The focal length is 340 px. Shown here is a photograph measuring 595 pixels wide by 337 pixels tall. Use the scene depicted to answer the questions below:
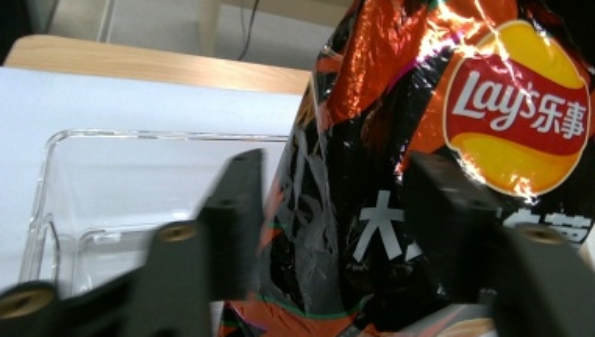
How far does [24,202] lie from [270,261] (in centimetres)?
18.1

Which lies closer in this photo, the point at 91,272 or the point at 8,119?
the point at 91,272

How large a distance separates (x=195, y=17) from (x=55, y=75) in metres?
1.819

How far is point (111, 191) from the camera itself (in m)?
0.232

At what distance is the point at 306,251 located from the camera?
0.116m

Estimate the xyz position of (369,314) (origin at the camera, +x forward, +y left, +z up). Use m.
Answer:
(0.104, -0.022, -0.045)

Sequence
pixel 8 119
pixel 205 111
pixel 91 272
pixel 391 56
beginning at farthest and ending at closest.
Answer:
pixel 205 111 > pixel 8 119 > pixel 91 272 > pixel 391 56

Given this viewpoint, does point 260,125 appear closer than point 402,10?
No

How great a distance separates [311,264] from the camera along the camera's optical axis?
0.114m

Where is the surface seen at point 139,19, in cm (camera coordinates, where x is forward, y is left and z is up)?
(172.3, 79.8, 75.6)

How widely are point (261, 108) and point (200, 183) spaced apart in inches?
4.67

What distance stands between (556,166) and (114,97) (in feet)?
1.015

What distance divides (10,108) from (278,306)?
0.258m

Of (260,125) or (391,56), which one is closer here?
(391,56)

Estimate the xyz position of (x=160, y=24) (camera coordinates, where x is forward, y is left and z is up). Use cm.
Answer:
(175.1, 70.6, 74.3)

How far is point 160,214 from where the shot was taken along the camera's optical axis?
229 millimetres

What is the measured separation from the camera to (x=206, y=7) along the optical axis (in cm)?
154.3

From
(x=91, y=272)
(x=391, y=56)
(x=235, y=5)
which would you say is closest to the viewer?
(x=391, y=56)

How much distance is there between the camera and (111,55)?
14.18 inches

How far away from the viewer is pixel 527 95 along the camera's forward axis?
0.117 metres

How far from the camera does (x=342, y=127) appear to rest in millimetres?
91

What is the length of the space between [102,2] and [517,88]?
2.108 meters

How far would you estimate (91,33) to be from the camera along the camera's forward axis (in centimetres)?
152.5
